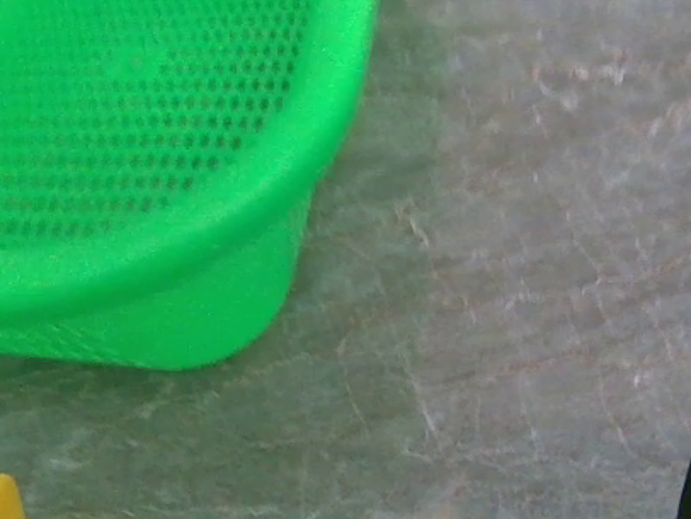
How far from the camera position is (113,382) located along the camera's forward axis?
0.704 ft

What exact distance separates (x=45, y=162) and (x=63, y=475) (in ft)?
0.45

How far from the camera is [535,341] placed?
202mm

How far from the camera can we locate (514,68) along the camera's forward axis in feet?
0.91

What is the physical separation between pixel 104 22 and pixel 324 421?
246mm

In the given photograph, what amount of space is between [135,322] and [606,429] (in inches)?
5.05

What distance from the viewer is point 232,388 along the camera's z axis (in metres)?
0.21

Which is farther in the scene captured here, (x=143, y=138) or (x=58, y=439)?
(x=143, y=138)

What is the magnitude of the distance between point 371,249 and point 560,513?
3.99 inches

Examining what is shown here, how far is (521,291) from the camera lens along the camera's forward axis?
213 mm

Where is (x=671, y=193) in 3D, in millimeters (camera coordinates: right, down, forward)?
(112, -23, 228)

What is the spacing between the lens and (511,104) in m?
0.27

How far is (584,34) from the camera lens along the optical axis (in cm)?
28.4

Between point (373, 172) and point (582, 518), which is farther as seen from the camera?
point (373, 172)

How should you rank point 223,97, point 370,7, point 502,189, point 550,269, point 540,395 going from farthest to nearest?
point 223,97 > point 502,189 > point 550,269 > point 540,395 > point 370,7

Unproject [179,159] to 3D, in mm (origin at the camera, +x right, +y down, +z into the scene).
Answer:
(-66, -40, 264)

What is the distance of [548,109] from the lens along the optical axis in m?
0.26

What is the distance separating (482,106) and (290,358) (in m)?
0.13

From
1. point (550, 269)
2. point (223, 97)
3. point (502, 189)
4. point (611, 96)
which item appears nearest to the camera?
point (550, 269)

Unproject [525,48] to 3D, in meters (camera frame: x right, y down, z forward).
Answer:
(0.077, -0.091, 0.285)

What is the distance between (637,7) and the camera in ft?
0.95

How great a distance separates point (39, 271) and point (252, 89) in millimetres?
183

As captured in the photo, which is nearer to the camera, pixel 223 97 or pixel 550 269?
pixel 550 269
